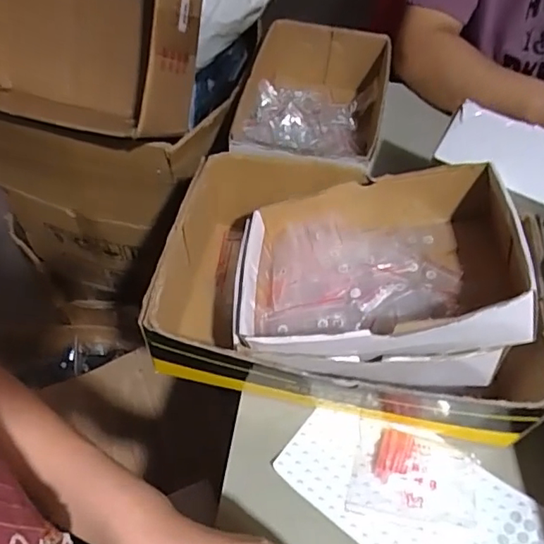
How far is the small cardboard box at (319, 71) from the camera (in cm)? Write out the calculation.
Edges: (245, 85), (384, 107)
Real size: about 18.2 cm
Size in the image = sqrt((384 - 245)^2 + (107 - 85)^2) = 141 px
Focal length: about 540 px
Depth = focal length * real size / size in the image = 540 * 18.2 / 141 = 69.7 cm
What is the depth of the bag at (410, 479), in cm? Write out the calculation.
Edges: (351, 470), (475, 490)
Real size: about 11.3 cm
Size in the image = sqrt((475 - 351)^2 + (490 - 470)^2) = 126 px
Depth = focal length * real size / size in the image = 540 * 11.3 / 126 = 48.4 cm
